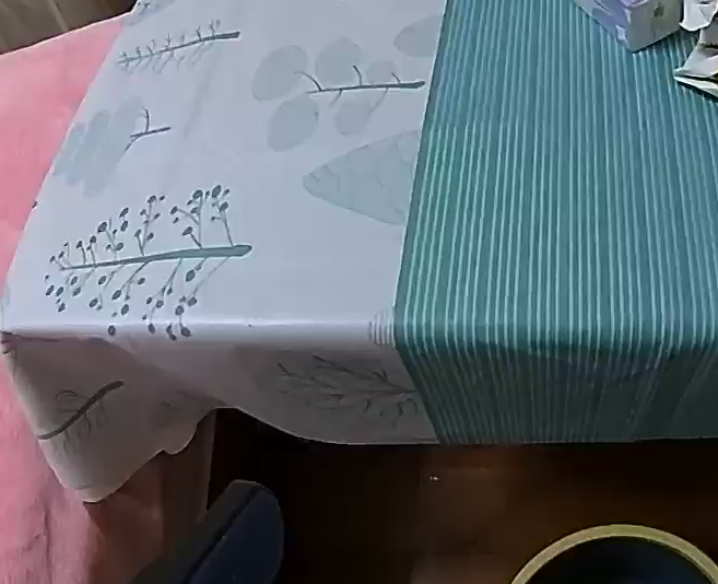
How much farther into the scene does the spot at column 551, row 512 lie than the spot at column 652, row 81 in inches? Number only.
20.6

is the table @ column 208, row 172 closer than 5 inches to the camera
no

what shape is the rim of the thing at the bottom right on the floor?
round, curved like a circle

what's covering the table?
it's covered with a pale cloth printed with trees and plants, next to a teal striped section.

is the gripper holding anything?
no, nothing that can be seen

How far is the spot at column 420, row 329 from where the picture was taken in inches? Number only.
10.8

